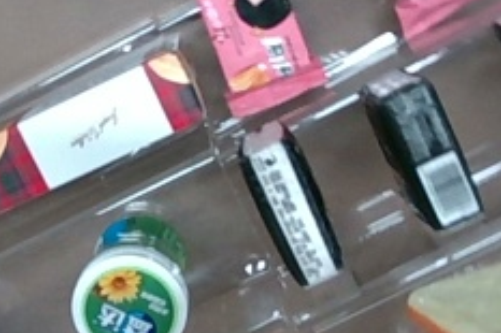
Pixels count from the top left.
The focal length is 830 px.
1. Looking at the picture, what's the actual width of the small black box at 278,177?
30 mm
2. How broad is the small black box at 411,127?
33 mm
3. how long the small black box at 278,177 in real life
81 mm
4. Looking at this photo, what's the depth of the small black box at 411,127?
391 mm
